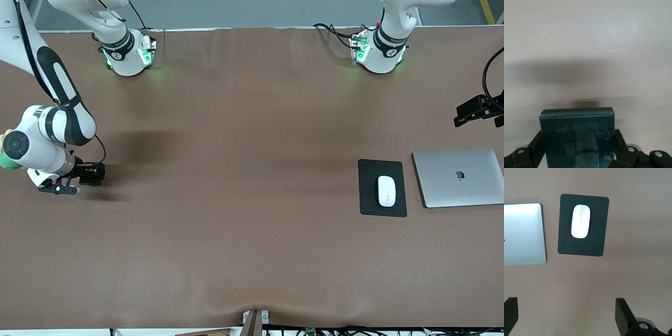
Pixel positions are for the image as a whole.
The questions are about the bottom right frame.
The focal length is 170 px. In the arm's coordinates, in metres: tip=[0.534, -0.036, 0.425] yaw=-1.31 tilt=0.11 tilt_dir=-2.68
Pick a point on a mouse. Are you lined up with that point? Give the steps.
Mouse: pixel (580, 221)
Going straight down, the gripper lands at: (571, 237)
Gap right in the image ~ 0.033 m
Gap up in the image ~ 0.055 m
Image right, in the arm's axes = (cos(yaw), sin(yaw)) = (cos(-1.31), sin(-1.31)) = (0.258, -0.966)
Image up, in the arm's axes = (-sin(yaw), cos(yaw)) = (0.966, 0.258)
Move = gap right * image right + gap up * image up = 0.033 * (0.258, -0.966) + 0.055 * (0.966, 0.258) = (0.062, -0.018) m
New position = tip + move = (0.534, -0.036) + (0.062, -0.018) = (0.596, -0.054) m
Distance to move = sqrt(0.062**2 + (-0.018)**2) = 0.065 m
Lined up (within 0.02 m)? 0.065 >= 0.02, so no
